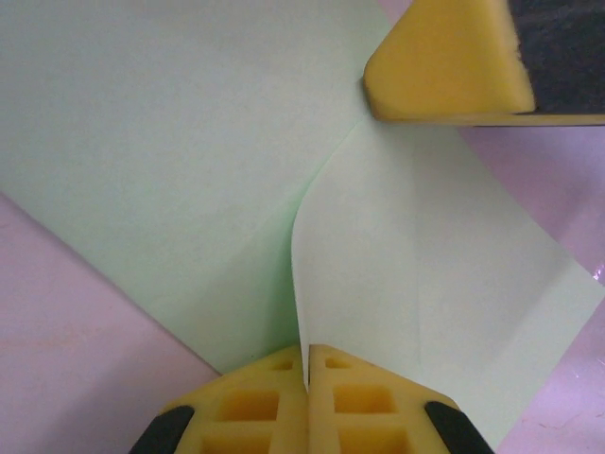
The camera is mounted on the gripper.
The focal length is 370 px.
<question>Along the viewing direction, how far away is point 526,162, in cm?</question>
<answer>13.7 centimeters</answer>
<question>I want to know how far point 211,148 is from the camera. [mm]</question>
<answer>83 millimeters</answer>
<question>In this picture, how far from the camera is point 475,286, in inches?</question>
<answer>4.9 inches</answer>
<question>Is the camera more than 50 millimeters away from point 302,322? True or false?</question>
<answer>true</answer>
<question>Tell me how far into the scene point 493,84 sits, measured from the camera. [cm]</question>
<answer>7.1 centimeters</answer>
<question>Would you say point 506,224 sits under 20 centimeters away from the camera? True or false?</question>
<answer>true</answer>
